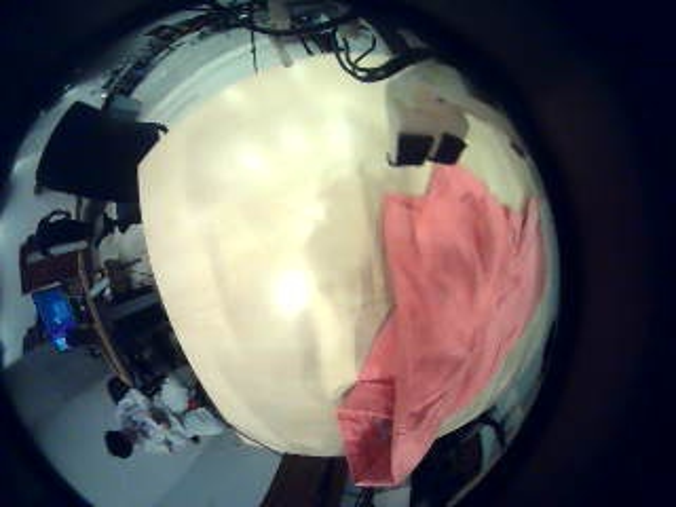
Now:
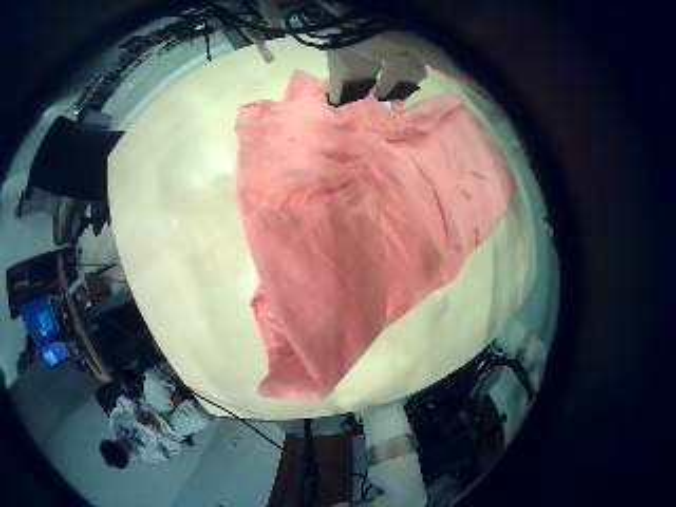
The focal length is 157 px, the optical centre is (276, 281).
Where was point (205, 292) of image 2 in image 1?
[282, 380]
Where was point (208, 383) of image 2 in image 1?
[254, 427]
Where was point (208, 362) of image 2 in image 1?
[262, 417]
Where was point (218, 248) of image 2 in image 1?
[310, 353]
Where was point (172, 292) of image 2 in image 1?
[238, 367]
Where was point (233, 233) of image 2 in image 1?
[332, 346]
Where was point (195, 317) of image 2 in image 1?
[262, 391]
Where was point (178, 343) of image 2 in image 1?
[233, 399]
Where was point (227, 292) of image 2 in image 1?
[307, 385]
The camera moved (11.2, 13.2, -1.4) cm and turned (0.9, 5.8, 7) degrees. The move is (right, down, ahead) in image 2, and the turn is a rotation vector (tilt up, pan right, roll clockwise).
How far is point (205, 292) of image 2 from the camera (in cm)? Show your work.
Same point in image 1: (282, 380)
Lens distortion: too large to triangulate
Depth by eye ≈ 22.3 cm
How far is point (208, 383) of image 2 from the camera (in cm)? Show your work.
Same point in image 1: (254, 427)
Lens distortion: too large to triangulate
Depth by eye ≈ 28.9 cm
